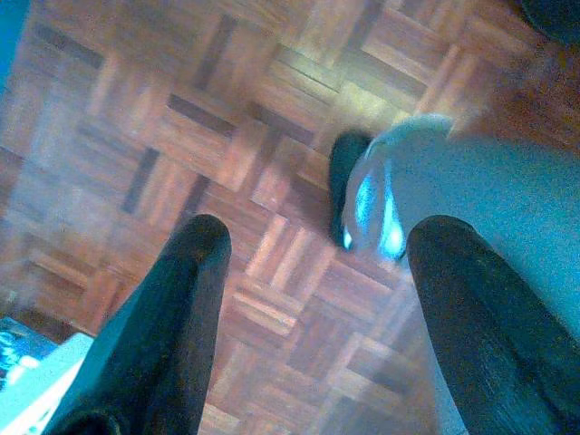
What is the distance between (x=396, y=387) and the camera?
685 millimetres

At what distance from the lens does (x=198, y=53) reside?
1.943 feet

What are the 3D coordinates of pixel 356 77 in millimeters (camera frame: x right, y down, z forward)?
(101, -222, 587)

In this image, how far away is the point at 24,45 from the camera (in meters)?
0.601

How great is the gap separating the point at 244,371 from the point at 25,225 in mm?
484

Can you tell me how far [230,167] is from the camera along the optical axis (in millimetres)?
624

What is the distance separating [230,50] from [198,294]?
23.49 inches

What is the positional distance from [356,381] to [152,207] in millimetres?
489

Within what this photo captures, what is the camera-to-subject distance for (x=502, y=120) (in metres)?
0.587

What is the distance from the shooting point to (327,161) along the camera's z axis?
0.611 metres

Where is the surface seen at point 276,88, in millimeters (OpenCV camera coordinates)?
(-26, -207, 595)

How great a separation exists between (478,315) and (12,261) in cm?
83.4

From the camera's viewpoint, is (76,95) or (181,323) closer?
(181,323)

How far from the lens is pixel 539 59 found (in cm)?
57.0

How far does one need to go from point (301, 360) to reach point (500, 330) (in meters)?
0.677

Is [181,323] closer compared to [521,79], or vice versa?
[181,323]

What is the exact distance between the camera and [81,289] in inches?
27.28

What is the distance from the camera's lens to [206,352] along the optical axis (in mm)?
75

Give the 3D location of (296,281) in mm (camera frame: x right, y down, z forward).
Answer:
(6, 115, 658)

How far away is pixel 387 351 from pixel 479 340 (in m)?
0.658
